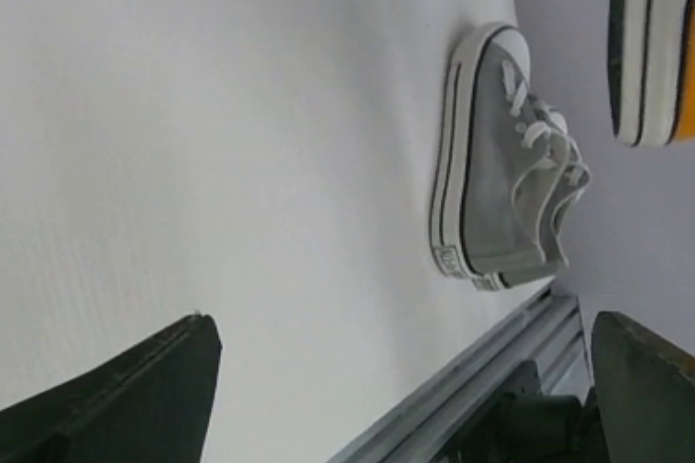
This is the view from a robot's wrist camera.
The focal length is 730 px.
Where along the depth axis is the sneaker near (501, 163), counting from the camera? Answer in inches.
Answer:
22.0 inches
How much left-right adjustment before the fingers are lined up with the sneaker near (501, 163)? Answer in inches.
Answer:
right 3.0 inches
